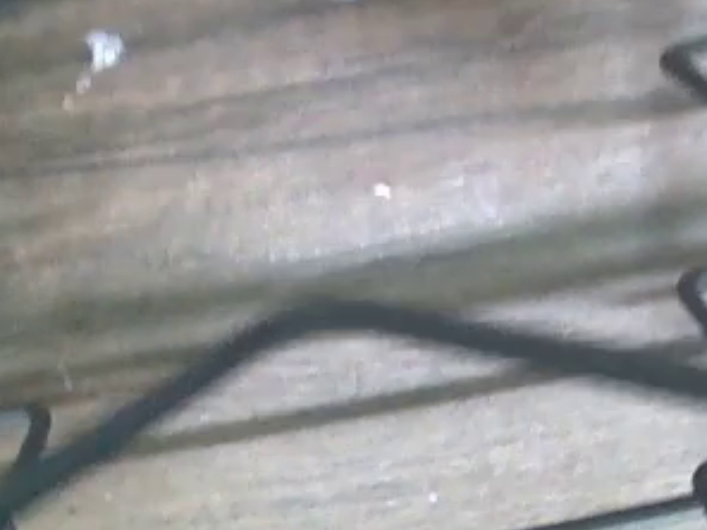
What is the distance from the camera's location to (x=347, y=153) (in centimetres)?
13.2

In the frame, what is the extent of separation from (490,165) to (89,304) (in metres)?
0.063

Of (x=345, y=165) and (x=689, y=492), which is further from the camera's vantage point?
(x=689, y=492)

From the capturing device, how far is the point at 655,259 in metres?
0.141

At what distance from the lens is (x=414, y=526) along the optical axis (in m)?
0.166

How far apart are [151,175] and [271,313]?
0.092ft

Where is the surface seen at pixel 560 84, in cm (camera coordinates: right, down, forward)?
(2.9, -2.5, 12.8)

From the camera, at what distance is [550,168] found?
0.438ft

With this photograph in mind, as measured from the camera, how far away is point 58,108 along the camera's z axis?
12.9cm

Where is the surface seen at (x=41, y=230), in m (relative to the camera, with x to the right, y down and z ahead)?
(-0.045, -0.005, 0.137)

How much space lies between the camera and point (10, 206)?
5.33 inches

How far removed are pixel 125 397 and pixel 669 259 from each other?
0.088 metres

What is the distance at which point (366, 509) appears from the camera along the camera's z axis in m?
0.164

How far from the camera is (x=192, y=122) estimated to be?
0.426 ft

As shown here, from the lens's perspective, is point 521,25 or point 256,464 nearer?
point 521,25

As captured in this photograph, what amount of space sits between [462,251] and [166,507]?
0.068 metres

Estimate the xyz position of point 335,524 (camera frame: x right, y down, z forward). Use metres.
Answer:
(-0.003, 0.045, 0.165)

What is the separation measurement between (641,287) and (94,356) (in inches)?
3.36

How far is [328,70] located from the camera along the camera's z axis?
4.97 inches

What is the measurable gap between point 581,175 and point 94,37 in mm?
70
